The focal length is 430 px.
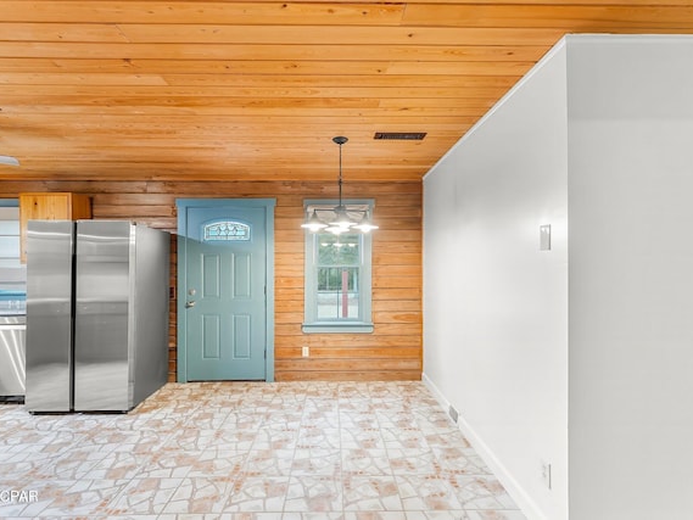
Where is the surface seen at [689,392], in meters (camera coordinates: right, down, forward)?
(1.50, 0.58, 1.90)

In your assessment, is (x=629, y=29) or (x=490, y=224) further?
(x=490, y=224)

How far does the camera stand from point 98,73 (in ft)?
7.35

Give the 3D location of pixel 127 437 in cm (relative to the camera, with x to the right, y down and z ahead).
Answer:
(-178, 145, 345)

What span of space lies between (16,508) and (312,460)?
5.84ft

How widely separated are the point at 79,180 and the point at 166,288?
165 cm

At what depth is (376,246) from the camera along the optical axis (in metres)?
5.18

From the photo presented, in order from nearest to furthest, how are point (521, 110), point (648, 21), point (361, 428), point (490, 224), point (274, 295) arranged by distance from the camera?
1. point (648, 21)
2. point (521, 110)
3. point (490, 224)
4. point (361, 428)
5. point (274, 295)

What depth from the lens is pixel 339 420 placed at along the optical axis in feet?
12.6

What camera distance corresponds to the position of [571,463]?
191 centimetres

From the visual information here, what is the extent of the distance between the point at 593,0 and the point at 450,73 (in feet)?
2.45

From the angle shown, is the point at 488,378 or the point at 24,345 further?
the point at 24,345

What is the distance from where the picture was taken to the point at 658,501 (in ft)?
6.20

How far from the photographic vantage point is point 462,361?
3584mm

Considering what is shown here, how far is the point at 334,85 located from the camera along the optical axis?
2417 mm

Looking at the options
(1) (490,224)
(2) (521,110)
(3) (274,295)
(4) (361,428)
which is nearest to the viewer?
(2) (521,110)

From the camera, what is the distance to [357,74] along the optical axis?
2.28 meters

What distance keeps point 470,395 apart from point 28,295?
4.06m

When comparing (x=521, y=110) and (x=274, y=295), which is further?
(x=274, y=295)

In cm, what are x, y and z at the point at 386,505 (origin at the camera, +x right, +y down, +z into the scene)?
(23, 143, 250)

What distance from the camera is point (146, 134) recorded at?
3.32 metres

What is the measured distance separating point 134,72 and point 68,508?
8.17 ft

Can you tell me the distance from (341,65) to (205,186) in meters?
3.37
